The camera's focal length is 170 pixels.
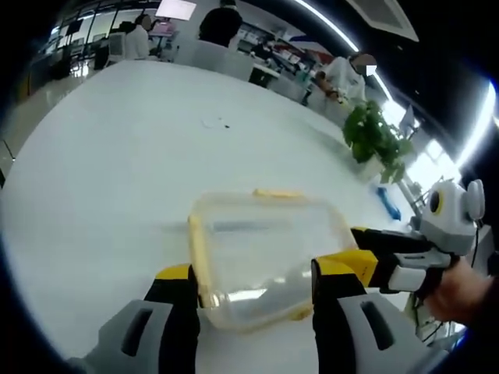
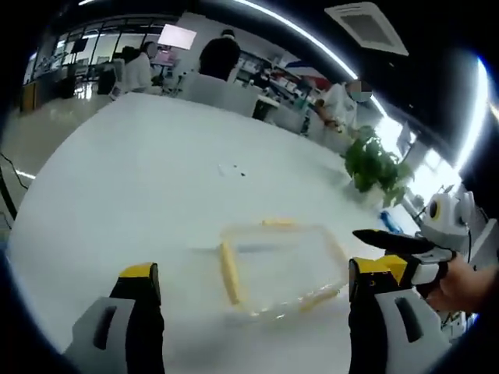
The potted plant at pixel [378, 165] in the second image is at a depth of 507 mm.
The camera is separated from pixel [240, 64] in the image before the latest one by 732 mm.
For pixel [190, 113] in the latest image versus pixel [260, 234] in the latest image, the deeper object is pixel [190, 113] in the latest image.
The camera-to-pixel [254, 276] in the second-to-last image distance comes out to 155 mm.
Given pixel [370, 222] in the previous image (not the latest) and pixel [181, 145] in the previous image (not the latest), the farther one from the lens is pixel [370, 222] in the previous image (not the latest).
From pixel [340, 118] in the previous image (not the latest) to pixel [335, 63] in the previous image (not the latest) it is 554 mm.
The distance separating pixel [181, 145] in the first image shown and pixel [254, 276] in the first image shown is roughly 221 mm.
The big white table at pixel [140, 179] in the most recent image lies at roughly 248 mm from the camera.
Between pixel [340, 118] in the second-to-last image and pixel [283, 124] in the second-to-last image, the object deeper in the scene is pixel [340, 118] in the second-to-last image.
